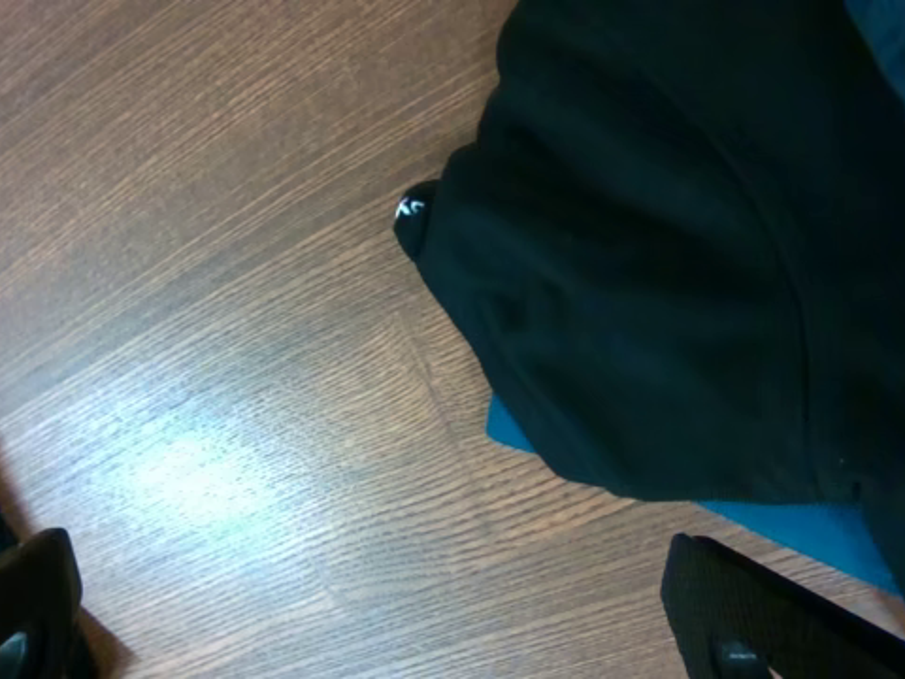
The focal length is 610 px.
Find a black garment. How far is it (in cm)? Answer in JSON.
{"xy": [694, 242], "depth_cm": 18.9}
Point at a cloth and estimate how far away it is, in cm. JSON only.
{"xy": [815, 529], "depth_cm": 19.4}
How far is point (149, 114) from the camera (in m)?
0.279
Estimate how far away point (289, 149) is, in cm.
25.7
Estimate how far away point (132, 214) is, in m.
0.283
